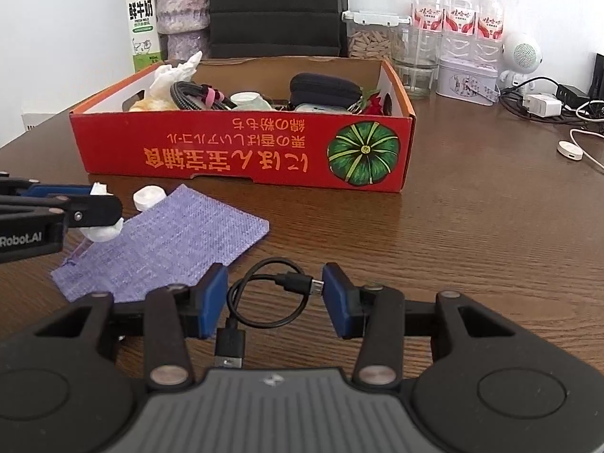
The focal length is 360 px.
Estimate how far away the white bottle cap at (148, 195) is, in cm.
30.5
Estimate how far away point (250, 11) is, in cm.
59.9
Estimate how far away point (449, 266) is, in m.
0.219
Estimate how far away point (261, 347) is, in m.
0.177
